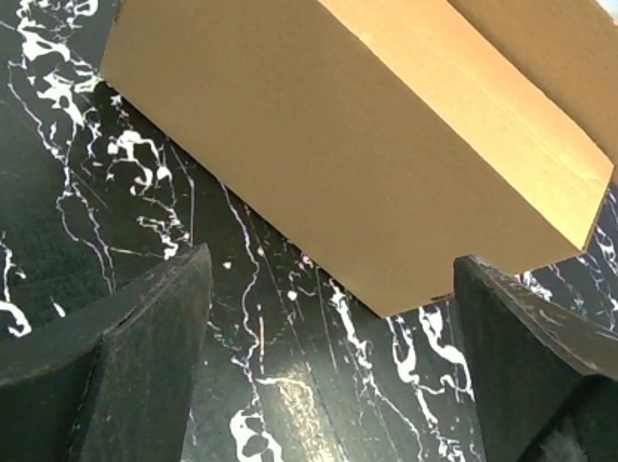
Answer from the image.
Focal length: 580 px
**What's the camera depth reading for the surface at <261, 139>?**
From where the picture was taken, the surface at <261, 139> is about 33.6 cm away.

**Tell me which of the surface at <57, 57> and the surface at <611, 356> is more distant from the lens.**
Comparing the surface at <57, 57> with the surface at <611, 356>, the object at greater depth is the surface at <57, 57>.

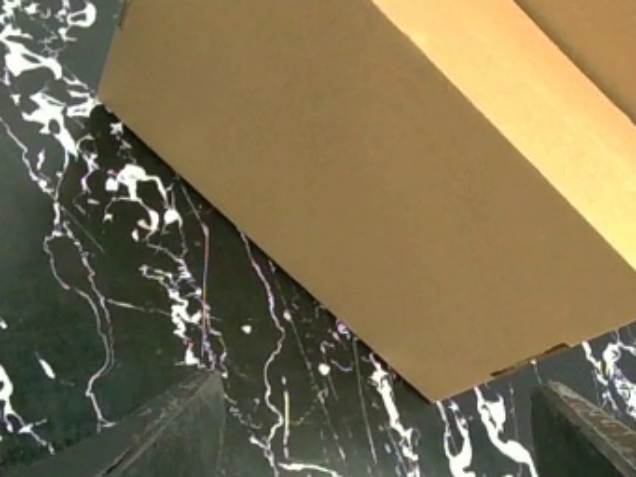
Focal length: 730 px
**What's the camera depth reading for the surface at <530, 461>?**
From where the picture was taken, the surface at <530, 461> is about 44.0 cm away.

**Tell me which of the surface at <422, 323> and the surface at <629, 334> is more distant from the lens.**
Comparing the surface at <422, 323> with the surface at <629, 334>, the object at greater depth is the surface at <629, 334>.

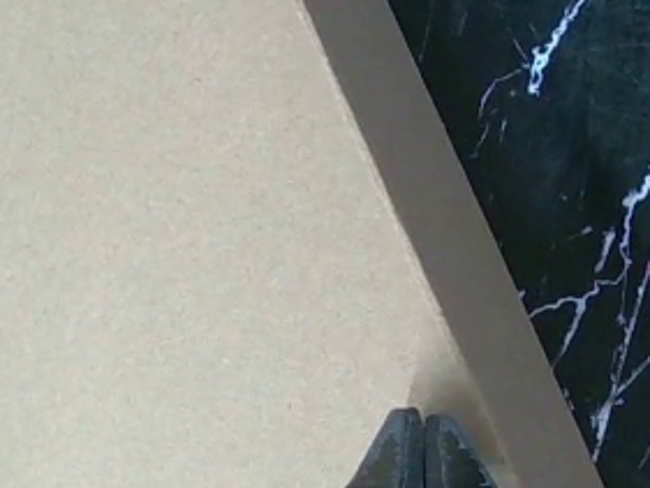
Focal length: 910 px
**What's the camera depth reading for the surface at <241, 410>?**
From where the picture was taken, the surface at <241, 410> is about 16.6 cm away.

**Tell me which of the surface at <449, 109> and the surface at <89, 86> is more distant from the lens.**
Comparing the surface at <449, 109> with the surface at <89, 86>, the object at greater depth is the surface at <449, 109>.

